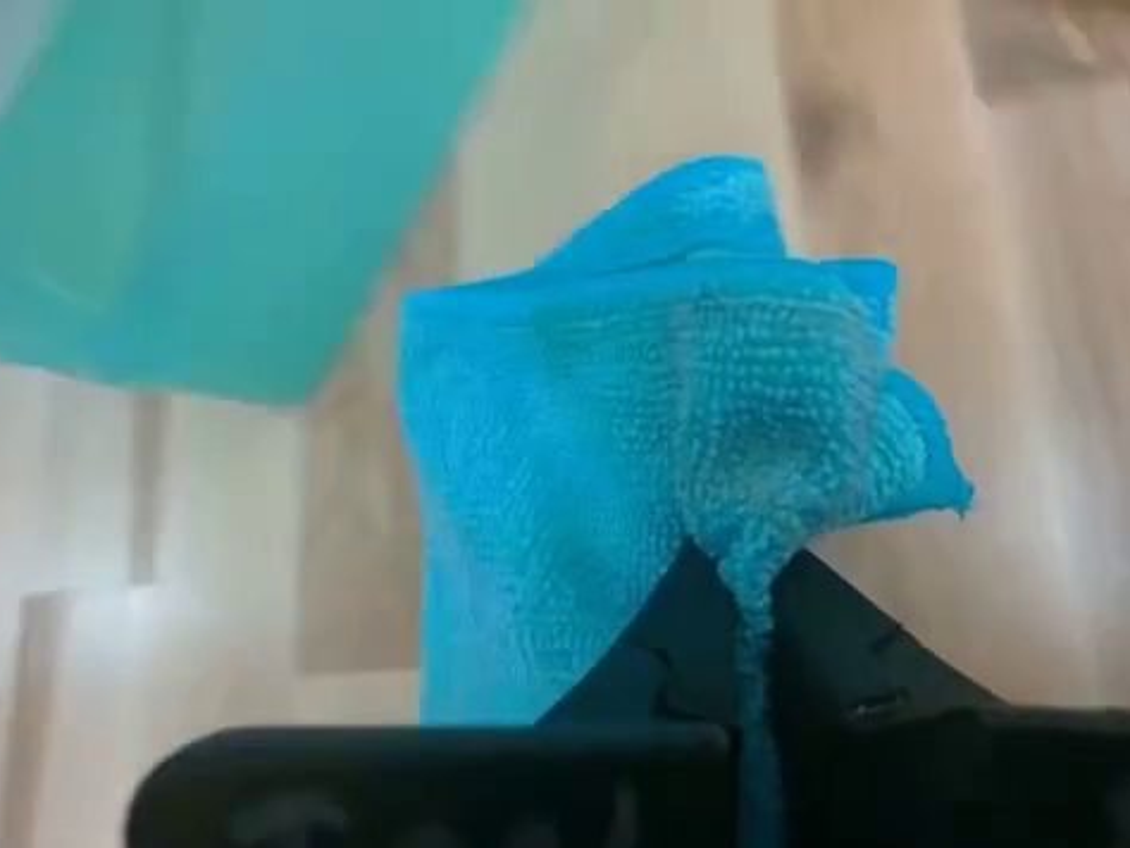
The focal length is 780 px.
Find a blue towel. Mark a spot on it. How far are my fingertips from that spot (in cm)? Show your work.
Where the fingertips would meet: pixel (723, 565), depth: about 10.9 cm
Blue towel: pixel (656, 396), depth: about 10.8 cm
Forward = object depth - fingertip depth = 10.8 - 10.9 = -0.1 cm
Right of the fingertips: about -0.9 cm
Down from the fingertips: about -2.4 cm
Total distance = sqrt(forward^2 + right^2 + down^2) = sqrt((-0.1)^2 + (-0.9)^2 + (-2.4)^2) = 2.6 cm
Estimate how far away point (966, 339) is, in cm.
16.5
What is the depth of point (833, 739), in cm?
6.2
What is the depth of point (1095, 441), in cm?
15.5
